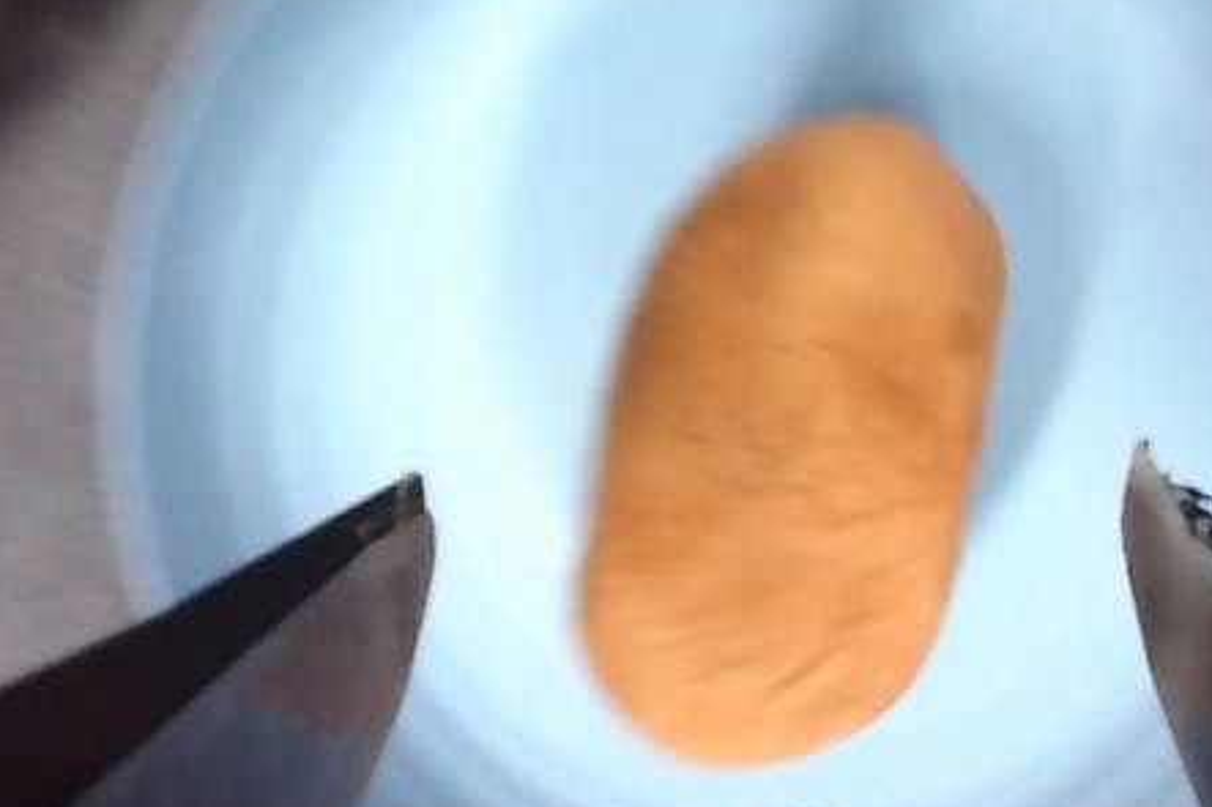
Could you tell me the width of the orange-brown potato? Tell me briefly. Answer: The orange-brown potato: about 1.8in.
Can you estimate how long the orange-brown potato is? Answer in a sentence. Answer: It's 3.4in long.
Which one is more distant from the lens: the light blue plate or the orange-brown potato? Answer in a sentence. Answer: The farther one is the light blue plate.
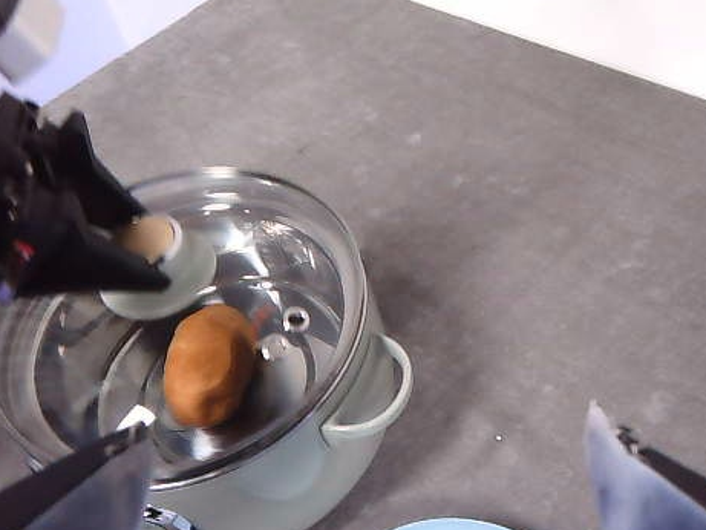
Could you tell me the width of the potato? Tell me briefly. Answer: The potato: about 2.4in.
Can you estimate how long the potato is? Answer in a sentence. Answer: It's 3.4in long.
